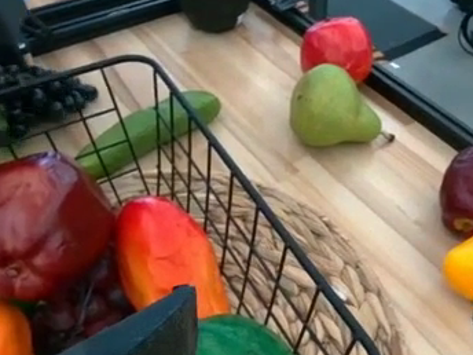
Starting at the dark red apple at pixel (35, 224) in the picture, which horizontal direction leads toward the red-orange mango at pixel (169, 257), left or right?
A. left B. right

B

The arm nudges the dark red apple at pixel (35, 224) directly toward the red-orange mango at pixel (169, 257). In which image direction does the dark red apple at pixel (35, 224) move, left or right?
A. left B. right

B

